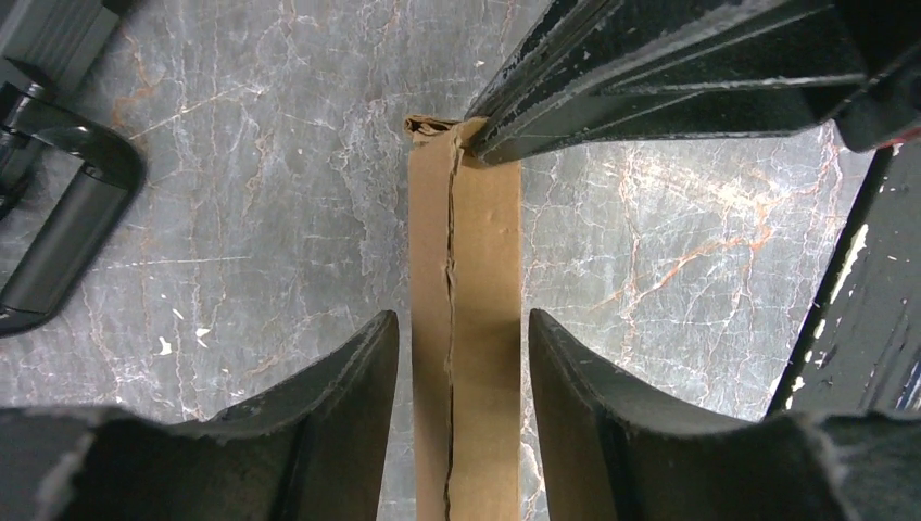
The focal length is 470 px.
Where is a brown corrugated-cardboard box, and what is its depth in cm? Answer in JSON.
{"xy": [465, 194], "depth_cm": 12.7}
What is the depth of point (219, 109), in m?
0.258
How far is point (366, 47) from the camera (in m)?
0.251
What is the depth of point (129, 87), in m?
0.258
